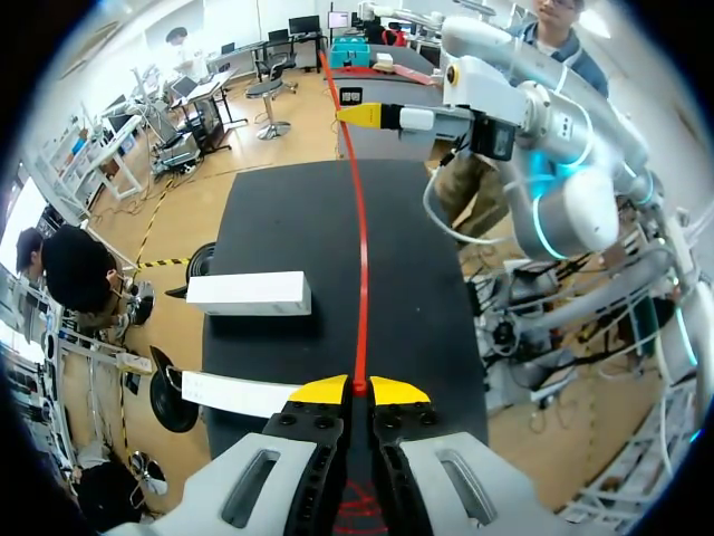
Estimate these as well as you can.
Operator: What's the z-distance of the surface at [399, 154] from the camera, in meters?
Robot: ~1.783 meters
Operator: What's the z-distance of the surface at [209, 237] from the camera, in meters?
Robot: ~1.503 meters
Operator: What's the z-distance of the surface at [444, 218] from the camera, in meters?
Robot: ~0.677 meters
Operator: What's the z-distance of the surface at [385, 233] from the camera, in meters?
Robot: ~0.637 meters
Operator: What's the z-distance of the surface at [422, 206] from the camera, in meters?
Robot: ~0.688 meters
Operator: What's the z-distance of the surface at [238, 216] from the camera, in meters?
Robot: ~0.643 meters
